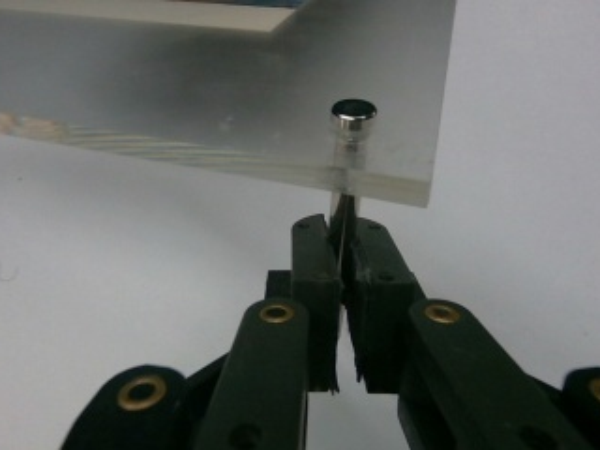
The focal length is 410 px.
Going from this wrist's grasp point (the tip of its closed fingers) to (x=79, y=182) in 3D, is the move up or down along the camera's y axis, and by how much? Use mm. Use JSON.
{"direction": "up", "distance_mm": 26}

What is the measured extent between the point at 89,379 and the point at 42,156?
12.1cm

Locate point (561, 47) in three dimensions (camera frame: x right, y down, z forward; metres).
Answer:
(0.136, -0.092, 0.209)

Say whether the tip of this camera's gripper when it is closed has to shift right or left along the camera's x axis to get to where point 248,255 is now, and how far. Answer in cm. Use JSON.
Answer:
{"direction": "left", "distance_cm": 2.9}

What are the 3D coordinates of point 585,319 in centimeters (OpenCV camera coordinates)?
(9.3, 3.1, 13.1)

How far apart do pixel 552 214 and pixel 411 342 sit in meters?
0.12

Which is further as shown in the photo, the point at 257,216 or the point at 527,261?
the point at 257,216

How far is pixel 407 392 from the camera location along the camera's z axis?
0.07 metres

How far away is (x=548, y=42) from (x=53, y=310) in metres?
0.26

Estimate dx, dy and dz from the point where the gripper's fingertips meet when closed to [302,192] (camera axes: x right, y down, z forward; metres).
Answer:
(-0.008, -0.020, 0.060)

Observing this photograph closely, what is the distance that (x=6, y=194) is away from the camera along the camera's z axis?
0.19m

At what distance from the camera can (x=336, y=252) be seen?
92mm

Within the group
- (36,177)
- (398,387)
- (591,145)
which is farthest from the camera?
(36,177)

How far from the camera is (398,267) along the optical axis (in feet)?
0.26

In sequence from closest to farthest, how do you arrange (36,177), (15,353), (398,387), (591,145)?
(398,387)
(15,353)
(591,145)
(36,177)

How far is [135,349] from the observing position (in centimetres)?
14.0

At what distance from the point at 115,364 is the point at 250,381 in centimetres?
10.2

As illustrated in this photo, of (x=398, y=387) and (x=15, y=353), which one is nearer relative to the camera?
(x=398, y=387)

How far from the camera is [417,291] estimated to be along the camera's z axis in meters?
0.08

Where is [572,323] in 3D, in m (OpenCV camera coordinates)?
(0.088, 0.032, 0.131)

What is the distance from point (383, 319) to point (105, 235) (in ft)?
0.44

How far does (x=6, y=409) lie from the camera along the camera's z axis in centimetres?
13.3

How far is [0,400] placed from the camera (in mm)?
135

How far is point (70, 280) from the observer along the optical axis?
0.16 metres

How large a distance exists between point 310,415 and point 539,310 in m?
0.08

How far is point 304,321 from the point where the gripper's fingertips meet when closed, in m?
0.04
